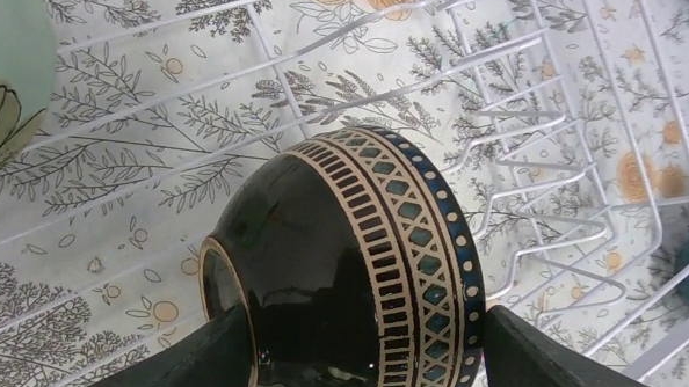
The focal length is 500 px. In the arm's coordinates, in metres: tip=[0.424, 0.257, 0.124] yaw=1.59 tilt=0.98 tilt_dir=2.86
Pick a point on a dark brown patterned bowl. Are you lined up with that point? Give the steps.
Dark brown patterned bowl: at (361, 285)
Spot straight below the gripper: (367, 317)
Gap right in the image ≈ -0.011 m
Gap up in the image ≈ 0.010 m
Image right, in the arm's axes = (cos(yaw), sin(yaw)) = (cos(1.59), sin(1.59)) = (-0.019, 1.000)
Image up, in the arm's axes = (-sin(yaw), cos(yaw)) = (-1.000, -0.019)
Move = gap right × image right + gap up × image up = -0.011 × (-0.019, 1.000) + 0.010 × (-1.000, -0.019) = (-0.010, -0.011) m
Goal = tip + move = (0.424, 0.257) + (-0.010, -0.011) = (0.414, 0.246) m
Length of the move = √((-0.010)² + (-0.011)²) = 0.015 m
Lined up (within 0.02 m)? 0.015 < 0.02, so yes
